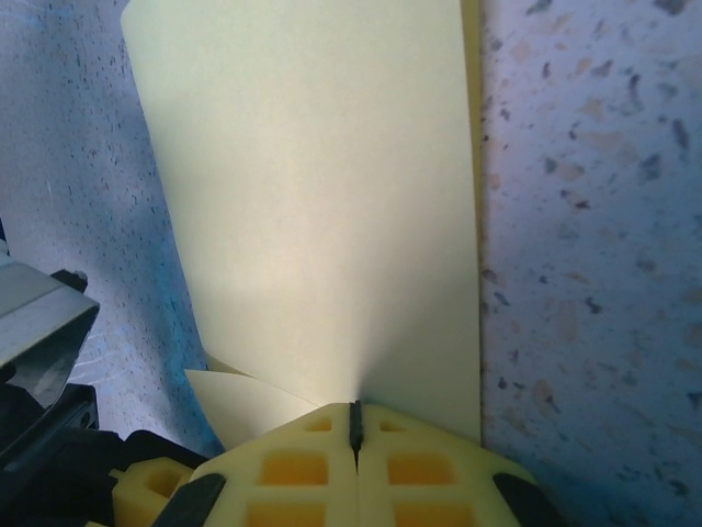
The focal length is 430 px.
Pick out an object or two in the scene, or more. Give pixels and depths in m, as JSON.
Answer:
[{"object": "paper", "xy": [319, 198], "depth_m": 0.087}]

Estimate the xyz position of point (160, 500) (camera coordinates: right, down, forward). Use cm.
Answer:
(-5.8, 7.0, 12.8)

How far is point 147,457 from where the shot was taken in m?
0.143

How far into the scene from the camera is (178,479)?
0.140 m

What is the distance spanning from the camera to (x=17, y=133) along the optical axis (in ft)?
1.079

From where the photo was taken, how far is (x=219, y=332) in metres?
0.137

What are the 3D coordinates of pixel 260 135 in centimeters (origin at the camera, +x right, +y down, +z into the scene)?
(-2.1, -3.0, 9.6)

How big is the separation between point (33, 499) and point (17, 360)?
0.056m

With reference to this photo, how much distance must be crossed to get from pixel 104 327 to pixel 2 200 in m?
0.355

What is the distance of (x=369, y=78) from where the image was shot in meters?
0.072

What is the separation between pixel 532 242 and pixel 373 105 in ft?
0.114

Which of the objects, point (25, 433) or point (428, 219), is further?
point (25, 433)

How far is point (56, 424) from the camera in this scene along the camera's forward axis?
149mm

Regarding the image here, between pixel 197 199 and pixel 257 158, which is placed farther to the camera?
pixel 197 199

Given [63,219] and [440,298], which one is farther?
[63,219]

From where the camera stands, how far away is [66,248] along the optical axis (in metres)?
0.288

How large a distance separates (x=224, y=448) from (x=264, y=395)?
0.162 feet

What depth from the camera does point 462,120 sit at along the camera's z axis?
0.206 feet
